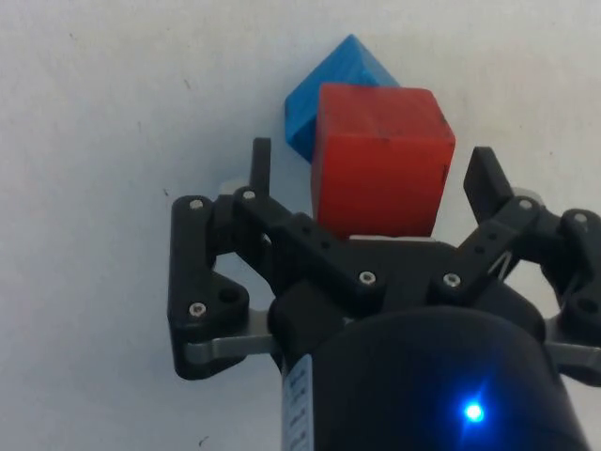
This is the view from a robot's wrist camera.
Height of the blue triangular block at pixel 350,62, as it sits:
55 mm.
